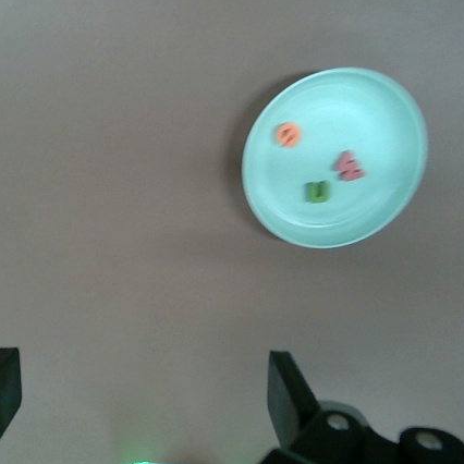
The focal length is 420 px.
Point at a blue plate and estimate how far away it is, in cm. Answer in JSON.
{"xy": [337, 149], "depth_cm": 46.8}
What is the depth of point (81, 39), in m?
0.43
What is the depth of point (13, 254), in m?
0.50
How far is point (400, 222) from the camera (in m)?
0.51
